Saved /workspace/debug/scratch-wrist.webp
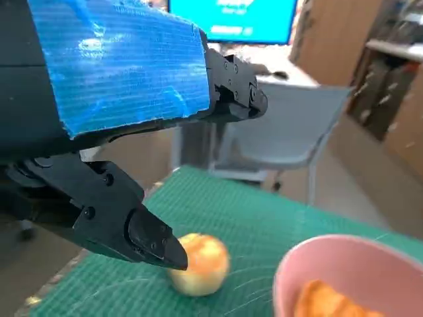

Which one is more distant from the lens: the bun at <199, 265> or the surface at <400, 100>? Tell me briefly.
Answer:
My answer is the surface at <400, 100>.
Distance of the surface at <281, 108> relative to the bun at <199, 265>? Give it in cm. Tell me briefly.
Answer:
Approximately 77 centimeters.
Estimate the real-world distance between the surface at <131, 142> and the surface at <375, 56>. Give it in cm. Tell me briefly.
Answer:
Around 251 centimeters.
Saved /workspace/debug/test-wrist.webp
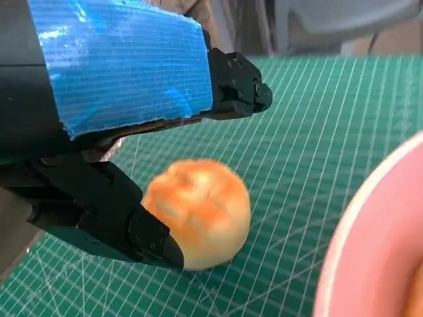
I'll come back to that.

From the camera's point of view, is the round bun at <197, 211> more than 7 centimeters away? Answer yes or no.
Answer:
Yes
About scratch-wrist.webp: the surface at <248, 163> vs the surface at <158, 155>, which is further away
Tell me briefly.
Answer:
The surface at <158, 155>, it's more distant.
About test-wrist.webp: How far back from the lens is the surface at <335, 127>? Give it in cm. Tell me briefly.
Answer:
I'd say 22 centimeters.
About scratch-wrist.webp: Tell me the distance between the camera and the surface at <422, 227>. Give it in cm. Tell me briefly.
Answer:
148 centimeters or so.
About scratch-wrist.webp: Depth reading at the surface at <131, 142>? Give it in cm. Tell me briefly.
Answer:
Maybe 201 centimeters.
